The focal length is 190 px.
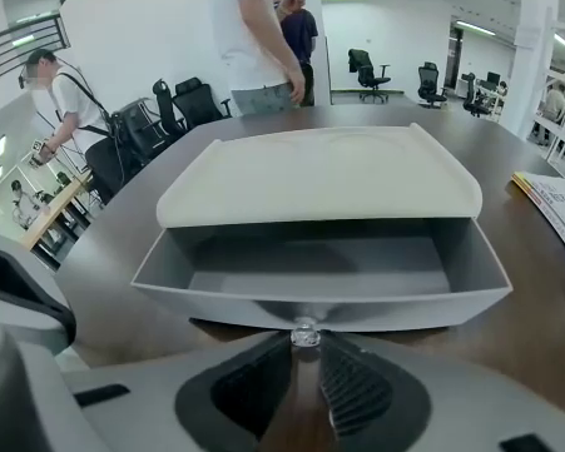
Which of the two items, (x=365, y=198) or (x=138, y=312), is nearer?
(x=365, y=198)

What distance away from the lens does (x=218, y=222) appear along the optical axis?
0.133 metres

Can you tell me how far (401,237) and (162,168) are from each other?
0.573 meters

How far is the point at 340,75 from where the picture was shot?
3.407 metres

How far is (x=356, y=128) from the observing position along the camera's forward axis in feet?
0.610

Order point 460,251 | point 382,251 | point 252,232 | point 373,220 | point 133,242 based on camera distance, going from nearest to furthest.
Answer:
point 460,251, point 382,251, point 373,220, point 252,232, point 133,242

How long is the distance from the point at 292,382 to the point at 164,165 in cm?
57.5

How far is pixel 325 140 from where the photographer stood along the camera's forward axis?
0.175 meters

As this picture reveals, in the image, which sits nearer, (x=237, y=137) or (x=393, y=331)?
(x=393, y=331)

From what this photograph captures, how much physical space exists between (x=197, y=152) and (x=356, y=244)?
0.495 meters

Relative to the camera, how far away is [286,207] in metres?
0.120

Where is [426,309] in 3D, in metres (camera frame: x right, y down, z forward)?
(0.088, 0.051, 0.089)

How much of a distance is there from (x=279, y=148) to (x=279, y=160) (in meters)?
0.027

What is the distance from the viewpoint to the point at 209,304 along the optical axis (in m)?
0.121

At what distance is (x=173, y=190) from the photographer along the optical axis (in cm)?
16.0

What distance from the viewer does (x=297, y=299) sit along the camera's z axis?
101 mm

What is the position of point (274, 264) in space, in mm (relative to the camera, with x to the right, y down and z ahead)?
(-7, 36, 171)
